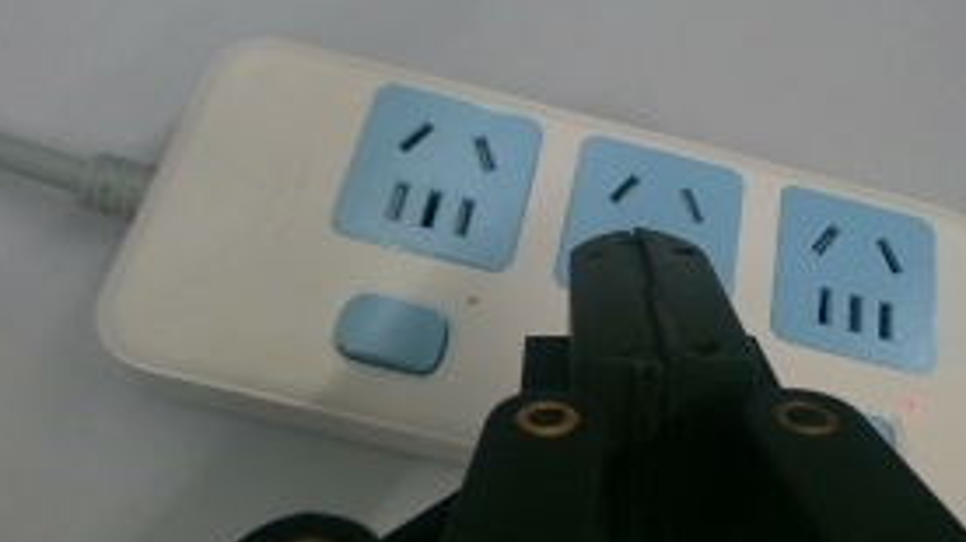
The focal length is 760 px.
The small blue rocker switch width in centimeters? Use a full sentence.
The real width of the small blue rocker switch is roughly 1.1 cm.

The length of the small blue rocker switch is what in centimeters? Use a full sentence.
The actual length of the small blue rocker switch is close to 1.9 cm.

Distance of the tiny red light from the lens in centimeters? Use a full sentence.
The distance between the lens and the tiny red light is 14.3 cm.

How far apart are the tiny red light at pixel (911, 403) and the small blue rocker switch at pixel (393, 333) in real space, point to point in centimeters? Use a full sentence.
In the real scene, the tiny red light and the small blue rocker switch are separated by 9.7 cm, point to point.

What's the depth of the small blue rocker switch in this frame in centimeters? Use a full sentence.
From the viewpoint of this photo, the small blue rocker switch is 13.2 cm away.

